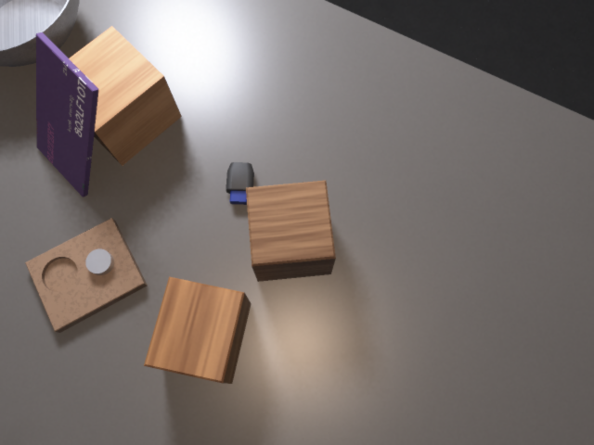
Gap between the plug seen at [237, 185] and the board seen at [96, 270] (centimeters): 7.5
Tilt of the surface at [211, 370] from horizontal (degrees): 0
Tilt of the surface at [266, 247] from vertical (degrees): 90
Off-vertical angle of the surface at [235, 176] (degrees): 88
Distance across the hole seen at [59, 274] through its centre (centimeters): 2.4
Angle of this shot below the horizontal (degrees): 73
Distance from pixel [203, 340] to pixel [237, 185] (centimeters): 11.4
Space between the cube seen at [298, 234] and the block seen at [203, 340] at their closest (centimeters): 1.5
